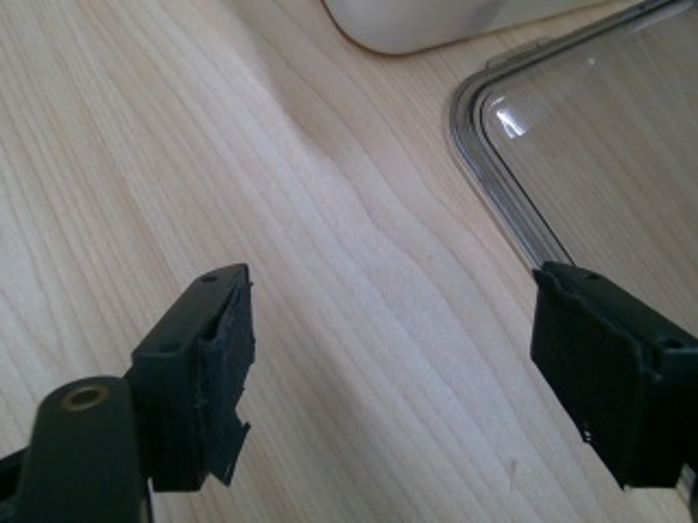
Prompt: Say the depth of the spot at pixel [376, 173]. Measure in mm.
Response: Depth: 179mm.

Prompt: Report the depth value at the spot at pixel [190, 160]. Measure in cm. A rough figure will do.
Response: Estimated at 16cm.

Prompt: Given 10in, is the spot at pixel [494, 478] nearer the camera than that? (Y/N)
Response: Y

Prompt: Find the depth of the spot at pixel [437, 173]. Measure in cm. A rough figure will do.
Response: Maybe 19cm.

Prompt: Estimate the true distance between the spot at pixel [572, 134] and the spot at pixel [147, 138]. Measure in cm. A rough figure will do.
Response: Close to 17cm.

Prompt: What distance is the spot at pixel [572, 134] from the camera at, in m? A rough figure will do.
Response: That's 0.21m.

